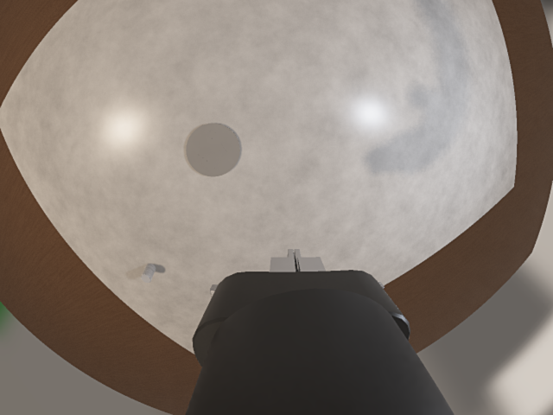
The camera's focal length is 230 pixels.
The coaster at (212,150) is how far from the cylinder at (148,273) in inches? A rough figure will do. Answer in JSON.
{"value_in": 11}
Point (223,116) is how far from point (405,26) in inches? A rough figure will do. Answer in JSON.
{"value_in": 15}
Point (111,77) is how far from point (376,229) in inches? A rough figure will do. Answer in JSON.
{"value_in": 23}
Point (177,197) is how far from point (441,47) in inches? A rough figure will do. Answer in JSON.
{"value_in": 24}
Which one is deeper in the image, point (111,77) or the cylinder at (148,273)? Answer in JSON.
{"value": "cylinder at (148,273)"}
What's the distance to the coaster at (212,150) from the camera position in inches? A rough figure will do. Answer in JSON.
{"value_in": 13}
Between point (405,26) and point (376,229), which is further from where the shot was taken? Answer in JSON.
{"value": "point (376,229)"}
